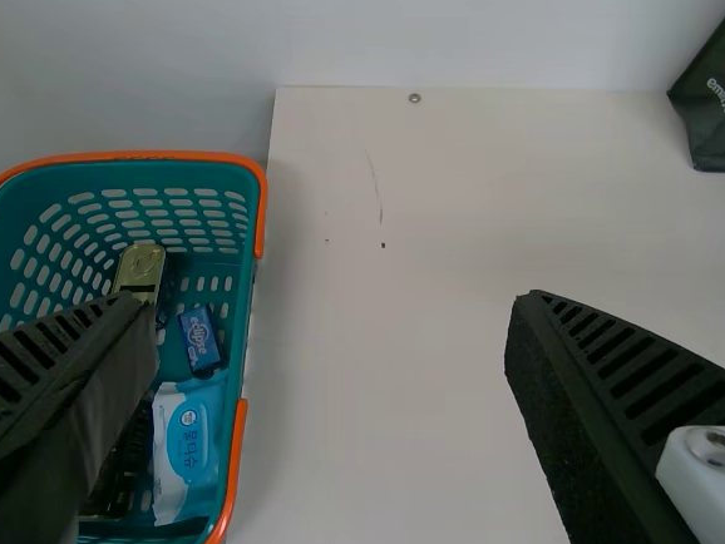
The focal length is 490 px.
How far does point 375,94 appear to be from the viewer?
0.585 metres

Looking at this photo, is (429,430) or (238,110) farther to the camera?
(238,110)

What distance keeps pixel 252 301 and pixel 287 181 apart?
0.143 m

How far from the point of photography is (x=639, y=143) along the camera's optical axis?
560 mm

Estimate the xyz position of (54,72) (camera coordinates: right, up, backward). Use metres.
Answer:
(-0.360, 0.234, -0.563)

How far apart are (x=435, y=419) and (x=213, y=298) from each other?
13.08 inches

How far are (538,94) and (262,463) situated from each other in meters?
0.513

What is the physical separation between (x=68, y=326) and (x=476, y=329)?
0.405m

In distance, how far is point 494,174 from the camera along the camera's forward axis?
0.539 m

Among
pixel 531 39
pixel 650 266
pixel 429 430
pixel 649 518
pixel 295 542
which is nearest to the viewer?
pixel 649 518

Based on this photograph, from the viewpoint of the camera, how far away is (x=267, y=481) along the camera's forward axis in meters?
0.406

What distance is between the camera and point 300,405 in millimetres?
433

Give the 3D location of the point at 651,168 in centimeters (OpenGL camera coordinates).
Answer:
(32.7, 11.7, -54.5)

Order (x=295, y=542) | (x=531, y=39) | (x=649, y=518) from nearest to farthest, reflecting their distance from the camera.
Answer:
(x=649, y=518)
(x=295, y=542)
(x=531, y=39)

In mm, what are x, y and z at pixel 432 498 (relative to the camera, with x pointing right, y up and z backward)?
(57, -185, -401)

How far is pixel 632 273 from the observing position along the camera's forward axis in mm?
489

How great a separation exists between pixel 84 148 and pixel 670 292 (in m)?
0.747

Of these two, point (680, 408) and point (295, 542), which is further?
point (295, 542)

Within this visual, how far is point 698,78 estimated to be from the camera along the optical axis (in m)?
0.547

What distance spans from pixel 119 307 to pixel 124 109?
24.06 inches

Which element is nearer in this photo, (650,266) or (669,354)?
(669,354)

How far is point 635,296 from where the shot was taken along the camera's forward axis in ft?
1.568

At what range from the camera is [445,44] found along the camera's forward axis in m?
0.537
